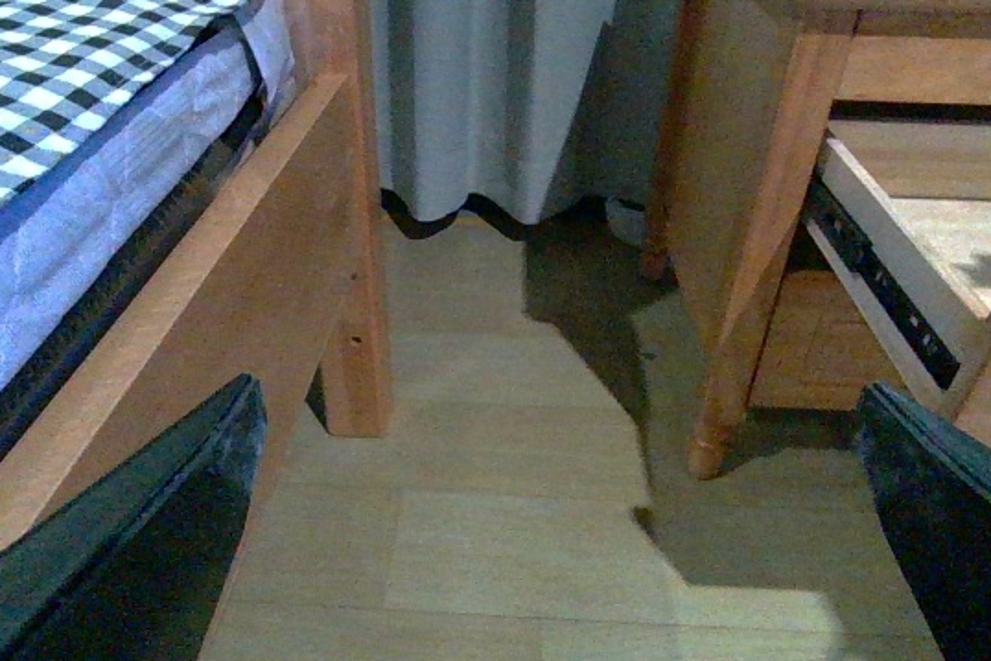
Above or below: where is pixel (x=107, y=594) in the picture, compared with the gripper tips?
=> Below
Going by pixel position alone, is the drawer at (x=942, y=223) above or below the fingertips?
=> Above
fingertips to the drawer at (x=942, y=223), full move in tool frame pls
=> 257 millimeters to the right / 129 millimeters down / 300 millimeters forward
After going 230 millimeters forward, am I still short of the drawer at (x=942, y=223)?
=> Yes
